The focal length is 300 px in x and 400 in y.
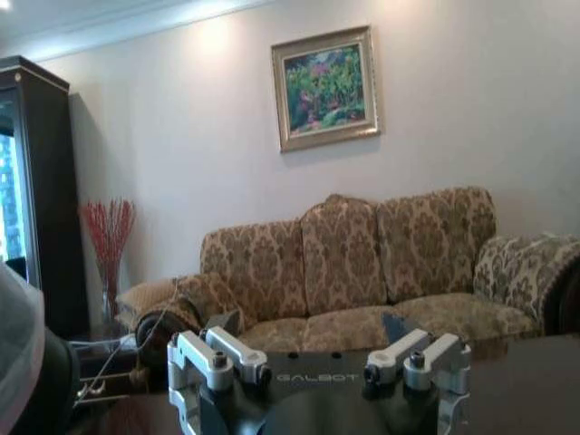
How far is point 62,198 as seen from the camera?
239.4 cm

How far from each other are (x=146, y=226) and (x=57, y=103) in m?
1.051

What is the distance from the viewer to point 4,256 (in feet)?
7.220

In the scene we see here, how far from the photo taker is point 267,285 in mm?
2035

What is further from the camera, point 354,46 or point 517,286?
point 354,46

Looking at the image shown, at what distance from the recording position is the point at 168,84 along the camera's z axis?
8.233 ft

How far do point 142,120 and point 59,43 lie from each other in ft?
3.350

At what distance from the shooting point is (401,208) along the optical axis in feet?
6.622

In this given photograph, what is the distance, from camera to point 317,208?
2.188 meters

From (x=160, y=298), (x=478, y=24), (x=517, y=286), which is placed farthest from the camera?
(x=478, y=24)

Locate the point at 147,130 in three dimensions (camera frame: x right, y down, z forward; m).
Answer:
(-1.255, -0.597, 2.523)

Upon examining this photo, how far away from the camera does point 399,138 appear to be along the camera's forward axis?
229.9 cm

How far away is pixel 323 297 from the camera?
6.509ft

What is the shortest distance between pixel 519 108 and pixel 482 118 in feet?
0.875

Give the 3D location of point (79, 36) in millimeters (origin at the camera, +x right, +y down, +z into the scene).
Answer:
(-1927, -1263, 2631)

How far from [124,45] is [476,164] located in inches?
118.57

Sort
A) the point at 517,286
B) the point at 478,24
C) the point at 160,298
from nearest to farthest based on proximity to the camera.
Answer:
the point at 517,286
the point at 160,298
the point at 478,24

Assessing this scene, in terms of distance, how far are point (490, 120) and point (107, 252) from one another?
3.082m

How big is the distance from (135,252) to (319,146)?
5.574ft

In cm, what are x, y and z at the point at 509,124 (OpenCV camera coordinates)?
(163.3, -55.9, 220.1)

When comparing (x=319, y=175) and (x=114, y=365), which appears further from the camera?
(x=319, y=175)

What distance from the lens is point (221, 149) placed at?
2.447 m

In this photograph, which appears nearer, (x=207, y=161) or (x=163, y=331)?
(x=163, y=331)
